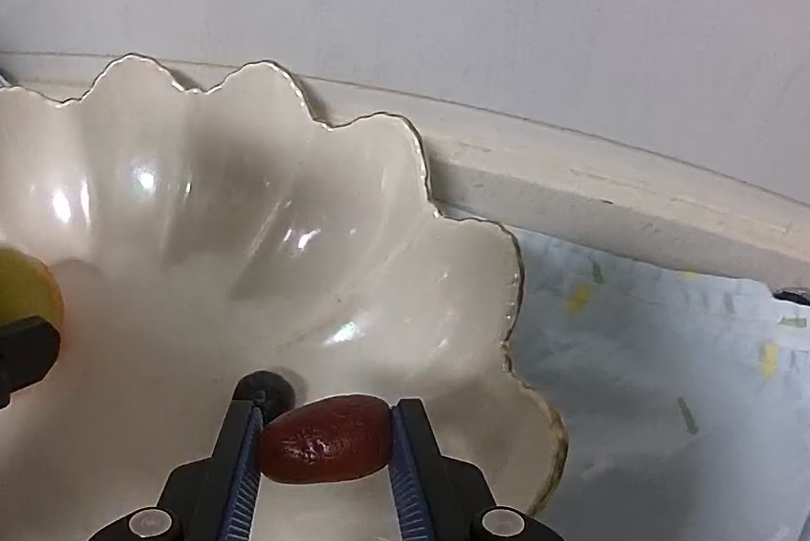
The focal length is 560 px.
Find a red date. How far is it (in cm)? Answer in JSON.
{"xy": [339, 437], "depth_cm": 11.4}
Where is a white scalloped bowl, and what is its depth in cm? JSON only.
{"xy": [217, 234], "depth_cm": 23.4}
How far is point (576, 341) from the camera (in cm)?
21.4
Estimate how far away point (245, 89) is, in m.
0.223
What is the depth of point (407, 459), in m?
0.098
